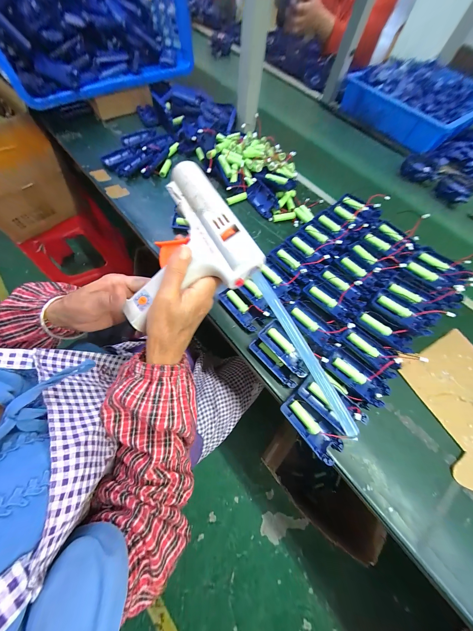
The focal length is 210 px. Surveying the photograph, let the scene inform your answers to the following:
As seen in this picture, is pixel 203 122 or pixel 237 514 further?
pixel 237 514

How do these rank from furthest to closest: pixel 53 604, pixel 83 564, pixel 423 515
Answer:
pixel 423 515 > pixel 83 564 > pixel 53 604

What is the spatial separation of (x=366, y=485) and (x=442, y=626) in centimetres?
107.2

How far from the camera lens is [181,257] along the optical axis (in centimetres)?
21.6

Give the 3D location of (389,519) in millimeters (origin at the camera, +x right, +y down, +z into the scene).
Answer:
(200, 266, 270)

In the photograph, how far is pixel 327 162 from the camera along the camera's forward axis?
607 mm

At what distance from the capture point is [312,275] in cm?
38.5

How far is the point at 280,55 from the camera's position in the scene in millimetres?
809

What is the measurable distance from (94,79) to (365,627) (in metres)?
1.886

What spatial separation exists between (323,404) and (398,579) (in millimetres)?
1042

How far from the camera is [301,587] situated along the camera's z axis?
0.751m

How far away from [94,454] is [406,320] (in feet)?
1.496

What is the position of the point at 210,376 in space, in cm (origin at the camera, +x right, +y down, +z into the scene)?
(-6.6, 15.2, 51.6)

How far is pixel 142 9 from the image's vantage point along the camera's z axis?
0.591 metres

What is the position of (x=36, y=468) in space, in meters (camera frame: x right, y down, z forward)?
(-0.154, 0.118, 0.160)

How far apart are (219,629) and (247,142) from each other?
1.462 meters

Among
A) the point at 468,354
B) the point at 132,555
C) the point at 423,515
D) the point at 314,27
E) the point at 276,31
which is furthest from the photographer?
the point at 276,31

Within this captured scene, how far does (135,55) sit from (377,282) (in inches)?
33.26

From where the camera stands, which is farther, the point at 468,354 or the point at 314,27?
the point at 314,27

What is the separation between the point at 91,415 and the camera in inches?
8.71

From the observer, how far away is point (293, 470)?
0.854 m

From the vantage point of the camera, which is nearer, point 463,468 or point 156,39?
point 463,468

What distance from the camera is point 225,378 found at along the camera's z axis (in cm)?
52.3
